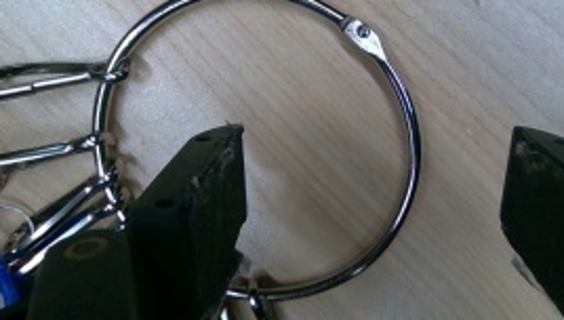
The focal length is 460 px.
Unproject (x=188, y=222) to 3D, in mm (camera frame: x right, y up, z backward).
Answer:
(-13, -9, -70)

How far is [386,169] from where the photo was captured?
0.127m

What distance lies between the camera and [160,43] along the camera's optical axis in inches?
4.91

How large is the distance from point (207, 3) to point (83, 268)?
0.079 metres

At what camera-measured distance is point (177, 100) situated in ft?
0.419

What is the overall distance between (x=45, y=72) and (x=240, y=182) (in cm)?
6.8

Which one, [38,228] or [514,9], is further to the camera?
[38,228]

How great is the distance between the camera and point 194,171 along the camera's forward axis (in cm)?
7.8

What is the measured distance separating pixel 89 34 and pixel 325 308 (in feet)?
0.330

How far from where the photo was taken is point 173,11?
0.121 meters

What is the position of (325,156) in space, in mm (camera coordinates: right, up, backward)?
(12, 1, -127)

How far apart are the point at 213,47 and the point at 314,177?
4.5cm

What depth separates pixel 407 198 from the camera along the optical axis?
0.413ft

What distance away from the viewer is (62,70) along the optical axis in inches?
5.04

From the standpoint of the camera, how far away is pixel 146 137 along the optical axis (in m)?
0.131

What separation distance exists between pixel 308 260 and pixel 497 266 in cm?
5.6

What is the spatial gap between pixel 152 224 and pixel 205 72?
6.5 cm

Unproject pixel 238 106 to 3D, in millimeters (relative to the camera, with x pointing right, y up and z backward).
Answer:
(-11, 15, -127)

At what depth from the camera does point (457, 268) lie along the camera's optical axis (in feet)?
0.430
